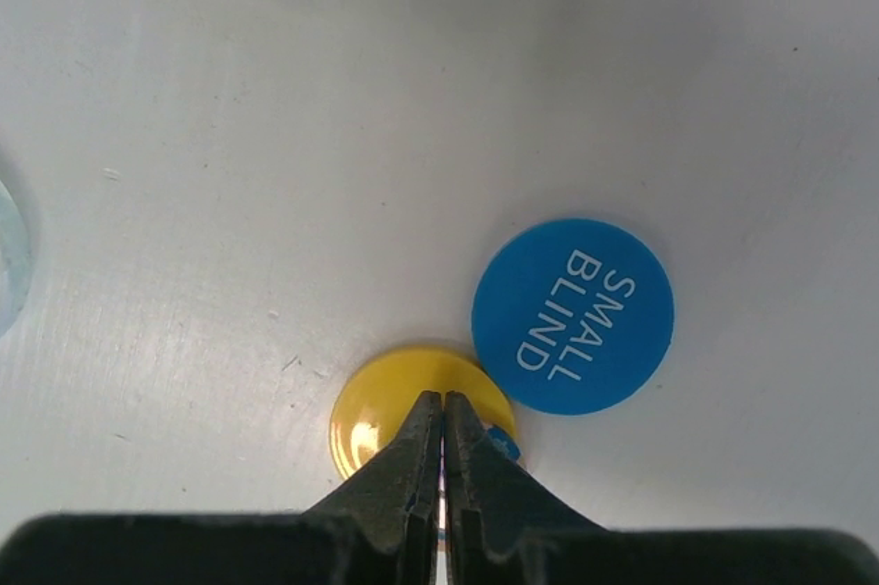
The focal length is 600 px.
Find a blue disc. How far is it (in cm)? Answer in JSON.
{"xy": [572, 305], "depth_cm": 14.7}
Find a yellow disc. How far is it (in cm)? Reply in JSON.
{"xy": [416, 368], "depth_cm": 15.4}
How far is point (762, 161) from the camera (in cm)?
14.2
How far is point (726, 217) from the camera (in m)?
0.145
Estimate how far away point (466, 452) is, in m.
0.101
